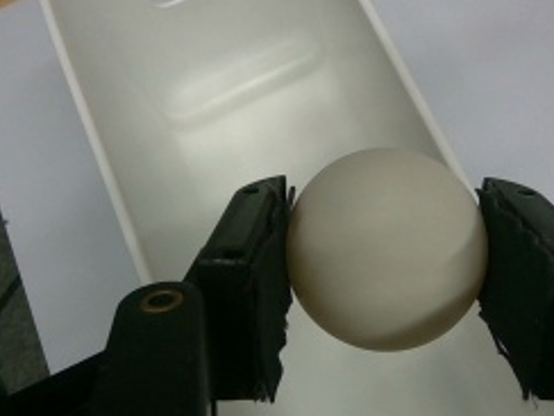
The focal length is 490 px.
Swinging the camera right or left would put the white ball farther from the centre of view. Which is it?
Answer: Left
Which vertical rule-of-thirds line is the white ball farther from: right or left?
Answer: Left
